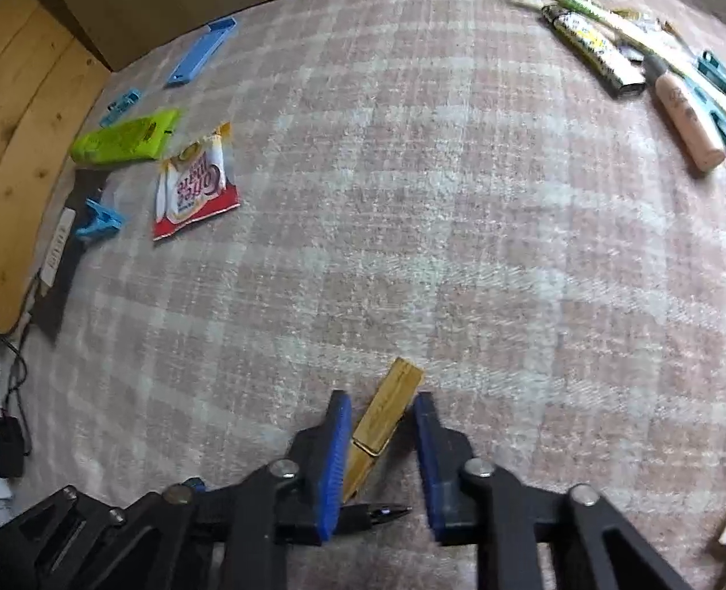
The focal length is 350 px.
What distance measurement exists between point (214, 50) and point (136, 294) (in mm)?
213

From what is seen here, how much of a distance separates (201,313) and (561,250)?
0.546 feet

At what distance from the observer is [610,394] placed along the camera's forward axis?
0.105m

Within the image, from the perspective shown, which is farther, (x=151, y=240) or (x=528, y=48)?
(x=151, y=240)

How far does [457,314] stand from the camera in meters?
0.130

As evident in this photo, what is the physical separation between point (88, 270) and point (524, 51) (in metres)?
0.327

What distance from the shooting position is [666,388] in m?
0.097

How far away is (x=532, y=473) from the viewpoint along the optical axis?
10.8 cm

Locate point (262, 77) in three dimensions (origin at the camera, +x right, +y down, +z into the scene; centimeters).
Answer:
(-6.8, -14.5, 19.7)

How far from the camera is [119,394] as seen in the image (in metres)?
0.175

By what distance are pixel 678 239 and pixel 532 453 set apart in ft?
0.366

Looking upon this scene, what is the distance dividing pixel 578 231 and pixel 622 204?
0.028 meters

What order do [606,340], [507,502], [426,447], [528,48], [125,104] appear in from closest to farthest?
[507,502]
[426,447]
[606,340]
[528,48]
[125,104]

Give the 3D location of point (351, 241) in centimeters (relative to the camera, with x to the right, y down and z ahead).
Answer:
(-0.5, -2.2, 14.9)

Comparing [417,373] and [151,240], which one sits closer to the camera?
[417,373]

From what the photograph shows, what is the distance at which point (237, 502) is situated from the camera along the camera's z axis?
0.063 meters

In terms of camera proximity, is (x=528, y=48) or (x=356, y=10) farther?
(x=356, y=10)

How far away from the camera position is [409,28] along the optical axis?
17.3cm

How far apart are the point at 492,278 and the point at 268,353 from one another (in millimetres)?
98

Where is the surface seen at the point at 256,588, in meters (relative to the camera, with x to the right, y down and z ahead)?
(-0.018, 0.048, 0.041)

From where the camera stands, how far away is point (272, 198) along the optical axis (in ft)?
0.550

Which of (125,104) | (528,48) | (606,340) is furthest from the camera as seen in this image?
(125,104)

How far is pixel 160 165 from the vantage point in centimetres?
20.7
